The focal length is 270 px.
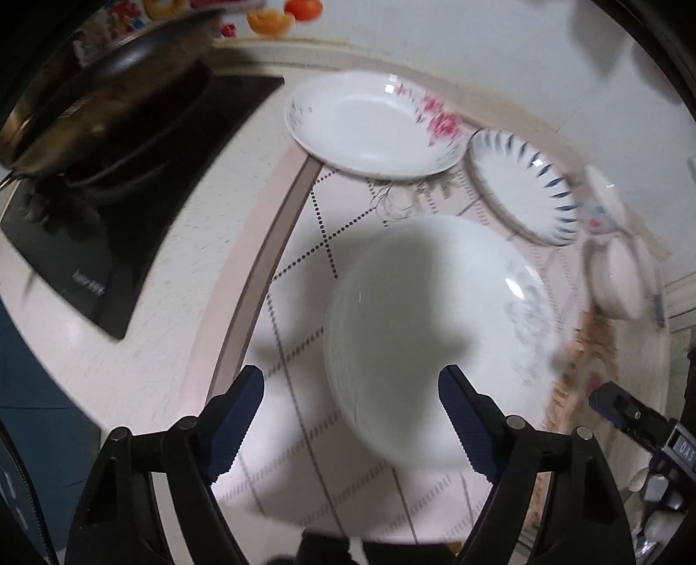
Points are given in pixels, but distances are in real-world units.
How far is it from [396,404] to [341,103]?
0.353m

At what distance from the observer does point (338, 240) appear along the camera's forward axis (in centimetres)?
22.7

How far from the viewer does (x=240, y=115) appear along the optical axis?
0.860 ft

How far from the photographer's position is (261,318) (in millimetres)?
200

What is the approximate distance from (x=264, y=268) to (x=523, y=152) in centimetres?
38.3

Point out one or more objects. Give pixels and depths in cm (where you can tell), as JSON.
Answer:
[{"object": "black pan", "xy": [109, 100]}, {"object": "pink-flowered plate", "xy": [370, 124], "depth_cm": 27.9}, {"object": "grey flower", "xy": [532, 326], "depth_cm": 22.6}, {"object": "dark hob", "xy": [109, 226]}, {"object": "blue-striped plate", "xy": [522, 187], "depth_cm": 28.5}]

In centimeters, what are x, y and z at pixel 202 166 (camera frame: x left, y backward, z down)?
(15.7, -23.2, -13.7)

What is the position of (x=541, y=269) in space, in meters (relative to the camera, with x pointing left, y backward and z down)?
(-0.222, -0.249, -0.028)

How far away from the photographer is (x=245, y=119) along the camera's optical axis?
0.262 meters

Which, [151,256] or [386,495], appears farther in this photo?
[151,256]

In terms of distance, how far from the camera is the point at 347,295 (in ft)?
0.656

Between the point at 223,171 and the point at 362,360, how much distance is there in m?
0.231

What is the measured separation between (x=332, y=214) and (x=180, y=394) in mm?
203

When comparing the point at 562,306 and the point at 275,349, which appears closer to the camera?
the point at 275,349

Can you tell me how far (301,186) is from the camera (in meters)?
0.240

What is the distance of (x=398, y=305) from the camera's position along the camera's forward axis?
8.51 inches

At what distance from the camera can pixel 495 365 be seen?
0.211m

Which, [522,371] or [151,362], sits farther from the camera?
[522,371]
